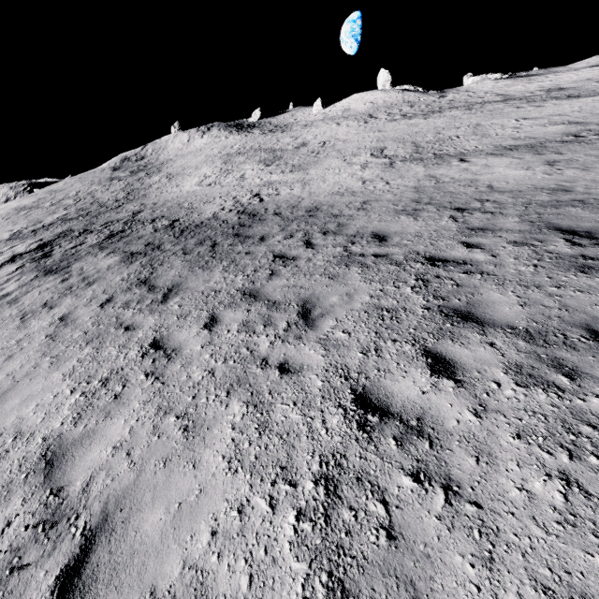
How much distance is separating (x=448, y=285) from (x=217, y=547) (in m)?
4.90

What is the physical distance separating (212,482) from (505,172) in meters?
14.7

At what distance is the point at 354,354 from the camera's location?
420cm

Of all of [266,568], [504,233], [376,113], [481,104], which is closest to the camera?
[266,568]

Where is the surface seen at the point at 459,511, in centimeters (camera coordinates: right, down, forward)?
(124, 165, 234)

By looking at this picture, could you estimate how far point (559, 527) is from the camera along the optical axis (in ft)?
6.97

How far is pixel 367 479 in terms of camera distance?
2.70m

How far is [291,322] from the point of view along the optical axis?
5.30m

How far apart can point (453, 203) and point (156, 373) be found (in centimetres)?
1002

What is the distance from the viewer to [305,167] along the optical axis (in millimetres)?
24656

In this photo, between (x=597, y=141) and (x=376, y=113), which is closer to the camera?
(x=597, y=141)

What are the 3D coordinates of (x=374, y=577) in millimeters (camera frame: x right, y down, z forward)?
(531, 1956, 2111)

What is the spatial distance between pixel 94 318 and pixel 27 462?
4.16 metres

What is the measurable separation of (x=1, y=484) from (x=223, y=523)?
3.11m

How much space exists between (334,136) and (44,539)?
37.6m

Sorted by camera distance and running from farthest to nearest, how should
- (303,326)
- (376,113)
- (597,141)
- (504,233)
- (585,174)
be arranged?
1. (376,113)
2. (597,141)
3. (585,174)
4. (504,233)
5. (303,326)

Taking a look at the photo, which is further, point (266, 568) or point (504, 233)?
point (504, 233)

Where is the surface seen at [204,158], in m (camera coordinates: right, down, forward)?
(-14.09, -20.88, 44.41)

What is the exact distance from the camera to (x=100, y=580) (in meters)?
2.48

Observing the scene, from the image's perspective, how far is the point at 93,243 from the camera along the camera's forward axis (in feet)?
51.1

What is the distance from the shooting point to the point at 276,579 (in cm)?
222

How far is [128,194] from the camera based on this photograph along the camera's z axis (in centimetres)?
3322

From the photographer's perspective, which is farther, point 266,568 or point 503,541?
point 266,568
